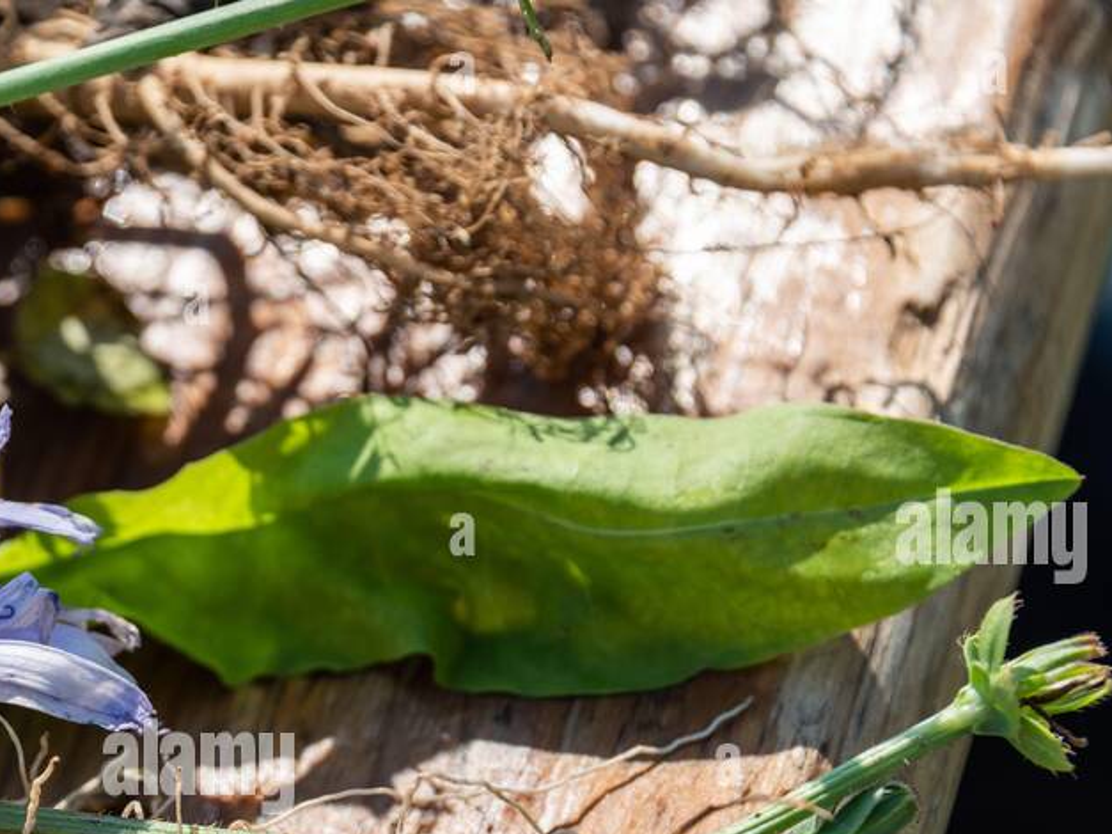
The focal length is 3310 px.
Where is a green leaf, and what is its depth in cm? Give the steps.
Pixel: (536, 545)
Edges: (0, 574), (1072, 490)
Apparent span = √((1072 − 0)² + (574 − 490)²) = 1075 px
Physical span ≈ 11.1 cm
Distance from the camera = focal length × physical span ÷ apparent span = 3310 × 11.1 ÷ 1075 = 34.2 cm
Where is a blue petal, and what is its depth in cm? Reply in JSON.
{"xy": [43, 682], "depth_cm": 31.2}
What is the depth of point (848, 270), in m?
0.375
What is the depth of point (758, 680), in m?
0.344
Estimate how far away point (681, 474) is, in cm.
33.5
